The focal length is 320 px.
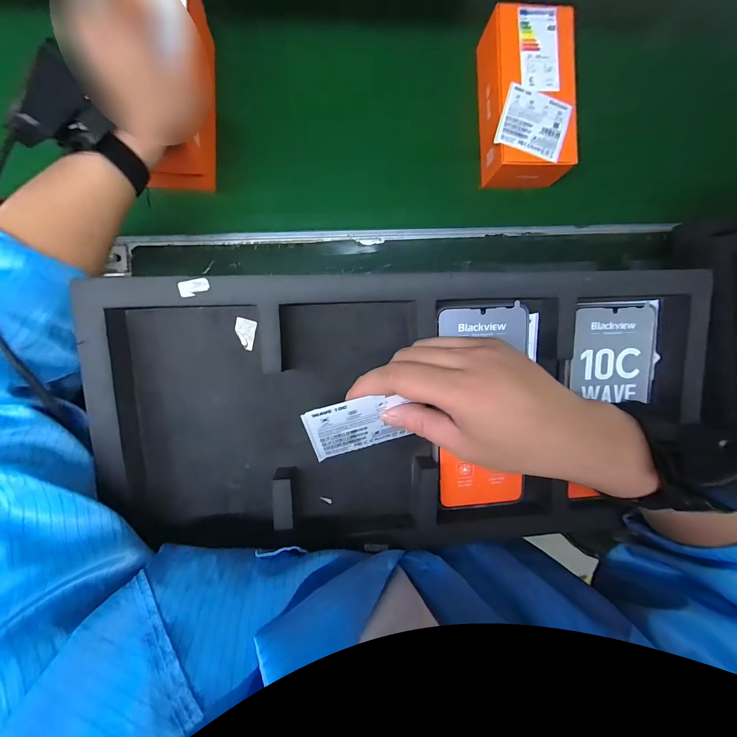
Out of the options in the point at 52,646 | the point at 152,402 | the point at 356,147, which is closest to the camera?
the point at 52,646

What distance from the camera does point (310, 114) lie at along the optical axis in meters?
0.633

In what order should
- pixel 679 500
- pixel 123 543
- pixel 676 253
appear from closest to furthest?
pixel 679 500, pixel 123 543, pixel 676 253

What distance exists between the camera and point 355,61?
1.891 feet

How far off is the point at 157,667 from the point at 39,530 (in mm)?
103

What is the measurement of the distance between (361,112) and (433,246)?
390 mm

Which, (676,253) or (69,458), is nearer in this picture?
(69,458)

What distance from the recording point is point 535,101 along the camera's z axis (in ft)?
1.276

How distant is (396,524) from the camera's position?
27.7cm

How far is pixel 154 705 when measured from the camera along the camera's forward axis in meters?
0.132

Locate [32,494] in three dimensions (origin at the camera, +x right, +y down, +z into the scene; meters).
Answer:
(-0.187, 0.070, 0.175)

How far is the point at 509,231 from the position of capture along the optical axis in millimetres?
453

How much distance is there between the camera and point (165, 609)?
0.167m

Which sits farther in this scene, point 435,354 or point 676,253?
point 676,253

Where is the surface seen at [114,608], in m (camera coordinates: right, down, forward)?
(-0.131, 0.124, 0.162)

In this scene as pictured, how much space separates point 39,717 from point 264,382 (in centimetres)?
18.6

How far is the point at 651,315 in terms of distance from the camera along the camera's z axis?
0.881ft

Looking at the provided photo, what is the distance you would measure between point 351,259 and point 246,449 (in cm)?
27.4

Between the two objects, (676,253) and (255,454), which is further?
(676,253)

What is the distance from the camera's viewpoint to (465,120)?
1.718 feet

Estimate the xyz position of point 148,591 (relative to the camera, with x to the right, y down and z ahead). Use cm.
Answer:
(-12.1, 12.2, 17.2)

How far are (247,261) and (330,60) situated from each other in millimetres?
478

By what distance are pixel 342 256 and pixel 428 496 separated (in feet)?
1.011
